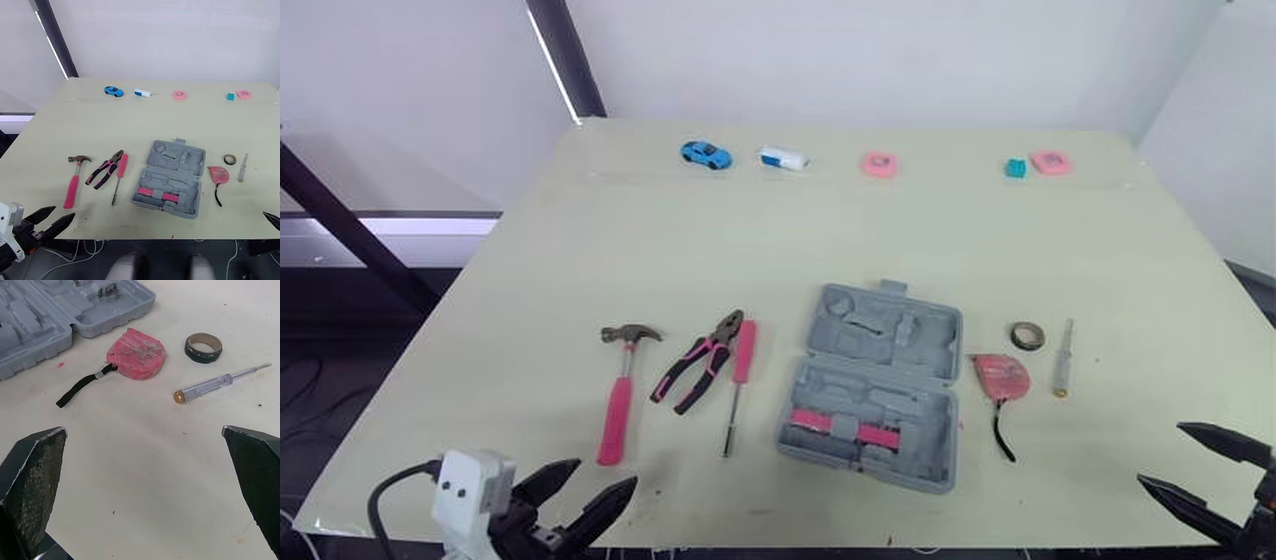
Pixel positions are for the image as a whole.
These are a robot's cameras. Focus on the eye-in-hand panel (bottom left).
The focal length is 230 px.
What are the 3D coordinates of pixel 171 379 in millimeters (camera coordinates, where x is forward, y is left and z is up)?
(257, -35, 45)

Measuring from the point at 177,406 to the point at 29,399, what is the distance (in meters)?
0.149

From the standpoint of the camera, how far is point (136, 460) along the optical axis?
19.7 centimetres

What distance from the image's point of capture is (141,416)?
0.224 meters

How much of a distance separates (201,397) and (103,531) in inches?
6.28

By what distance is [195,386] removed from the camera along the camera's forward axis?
0.824ft

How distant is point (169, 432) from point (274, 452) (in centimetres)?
14.6

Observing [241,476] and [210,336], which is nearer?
[241,476]

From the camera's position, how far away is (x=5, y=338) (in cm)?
24.3

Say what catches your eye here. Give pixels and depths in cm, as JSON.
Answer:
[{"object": "tape measure", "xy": [134, 352], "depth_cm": 25.7}]

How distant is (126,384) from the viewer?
246mm

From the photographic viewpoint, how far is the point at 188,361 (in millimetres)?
277

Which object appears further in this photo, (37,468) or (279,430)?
(279,430)

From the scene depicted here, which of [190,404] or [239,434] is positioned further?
[190,404]

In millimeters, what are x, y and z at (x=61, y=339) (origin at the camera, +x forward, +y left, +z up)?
(248, 87, 89)

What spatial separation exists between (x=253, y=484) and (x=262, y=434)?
1.9cm

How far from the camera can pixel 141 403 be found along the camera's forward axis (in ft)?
0.766

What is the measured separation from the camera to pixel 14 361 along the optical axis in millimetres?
223
